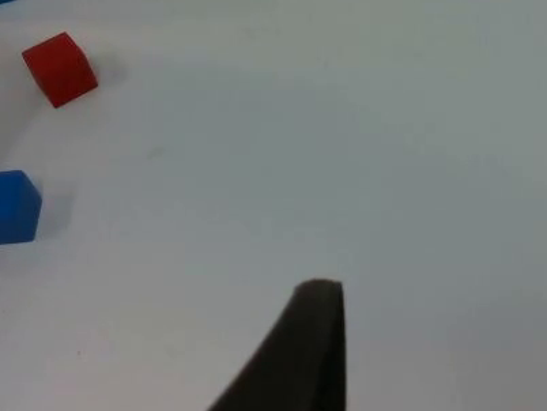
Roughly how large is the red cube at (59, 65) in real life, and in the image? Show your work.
Actual size ~ 3.8 cm
Edge pixels: (46, 40), (75, 97)
Size in the image = sqrt((75 - 46)**2 + (97 - 40)**2) = 64 px
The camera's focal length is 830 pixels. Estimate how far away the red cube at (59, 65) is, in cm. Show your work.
Distance = focal length * actual size / size in the image = 830 * 3.8 / 64 = 49.3 cm
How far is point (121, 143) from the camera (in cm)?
49.5
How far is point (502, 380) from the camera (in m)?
0.393
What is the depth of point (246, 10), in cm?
56.7
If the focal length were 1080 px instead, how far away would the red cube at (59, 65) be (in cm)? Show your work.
Distance = focal length * actual size / size in the image = 1080 * 3.8 / 64 = 64.1 cm
